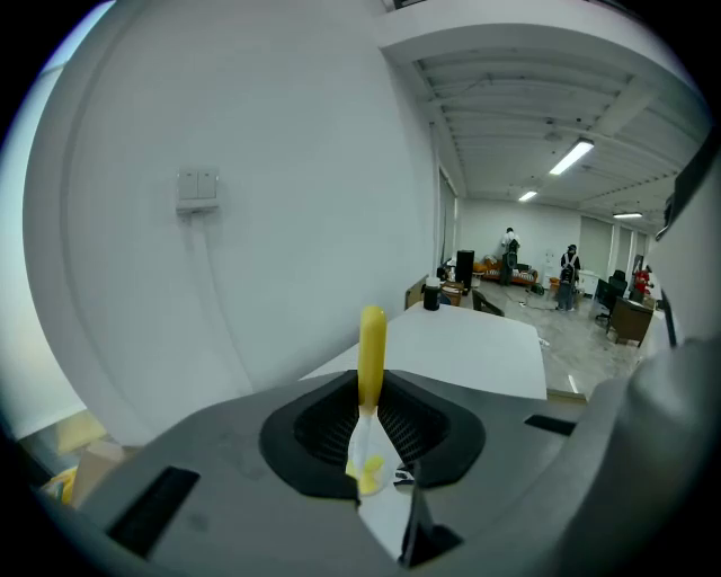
Prompt: I need to know which is nearer the camera, pixel (393, 213) or pixel (208, 301).
Response: pixel (208, 301)

Prompt: Which one is less deep in the scene, pixel (443, 189) or pixel (418, 274)?
Response: pixel (418, 274)

Prompt: Pixel (473, 160) — depth (cm)?
Response: 229 centimetres

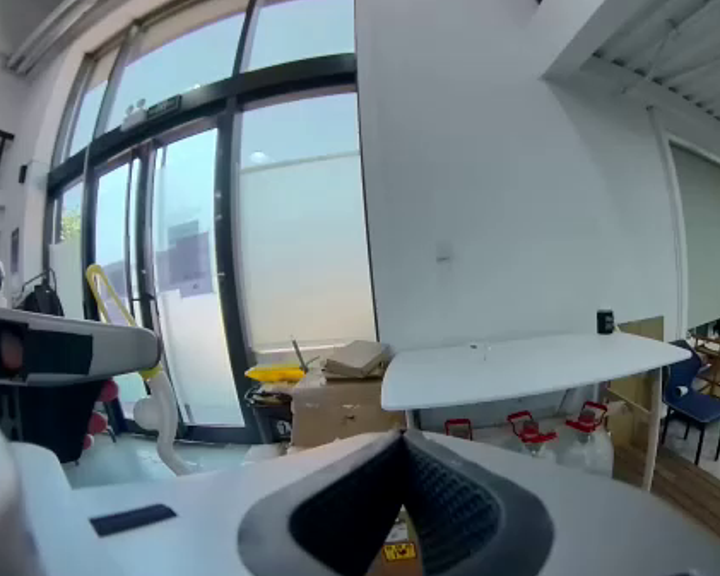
Prompt: I need to know which is nearer the camera, pixel (317, 436) or pixel (356, 164).
Response: pixel (317, 436)

Prompt: Pixel (542, 284) — depth (cm)?
Response: 115 centimetres

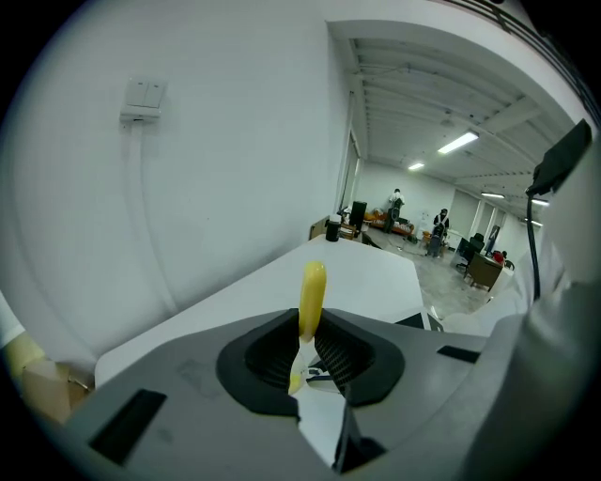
Prompt: I need to know which is nearer the camera, pixel (300, 131) or pixel (332, 203).
Response: pixel (300, 131)

Prompt: Pixel (425, 239) — depth (cm)?
Response: 393 centimetres

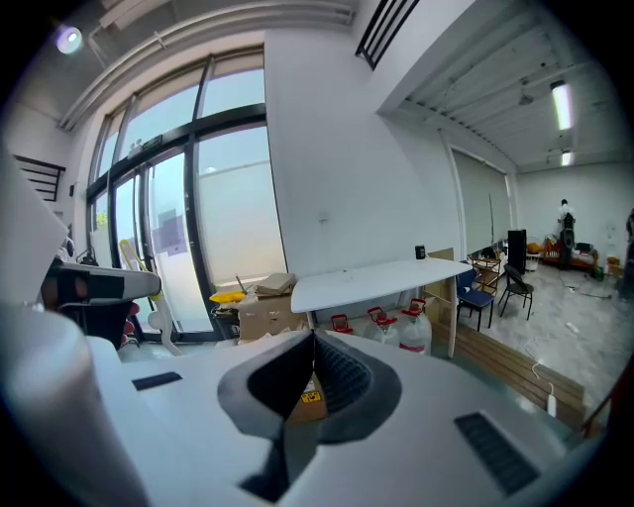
Prompt: I need to know which is nearer the camera, pixel (267, 273) or pixel (332, 202).
Response: pixel (332, 202)

Prompt: Pixel (319, 264) — depth (cm)?
Response: 125 centimetres

